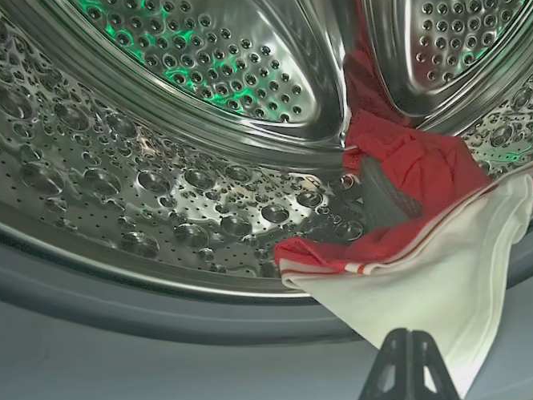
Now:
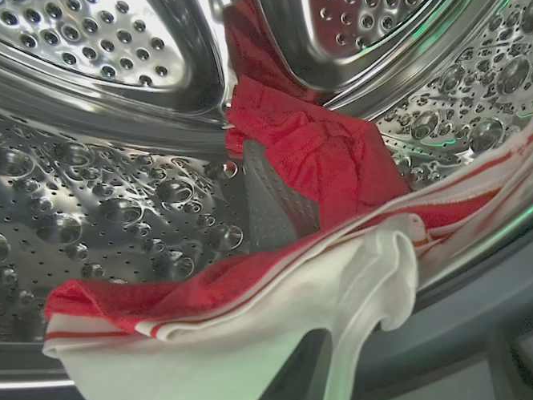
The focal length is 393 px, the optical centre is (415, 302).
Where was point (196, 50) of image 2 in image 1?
[325, 91]
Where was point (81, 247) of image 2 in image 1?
[251, 237]
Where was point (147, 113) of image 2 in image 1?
[286, 143]
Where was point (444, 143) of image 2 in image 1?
[518, 148]
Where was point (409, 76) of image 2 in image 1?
[486, 99]
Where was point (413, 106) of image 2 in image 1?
[487, 123]
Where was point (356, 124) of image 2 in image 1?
[446, 139]
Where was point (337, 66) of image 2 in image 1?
[428, 96]
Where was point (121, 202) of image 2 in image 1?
[273, 207]
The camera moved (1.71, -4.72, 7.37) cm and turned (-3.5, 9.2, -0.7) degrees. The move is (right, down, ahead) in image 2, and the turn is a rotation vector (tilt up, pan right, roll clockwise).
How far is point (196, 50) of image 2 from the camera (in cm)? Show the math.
Same point in image 1: (325, 91)
Lens distortion: too large to triangulate
Estimated depth ~ 30.2 cm
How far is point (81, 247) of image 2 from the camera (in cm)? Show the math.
Same point in image 1: (251, 237)
Lens distortion: too large to triangulate
Estimated depth ~ 25.8 cm
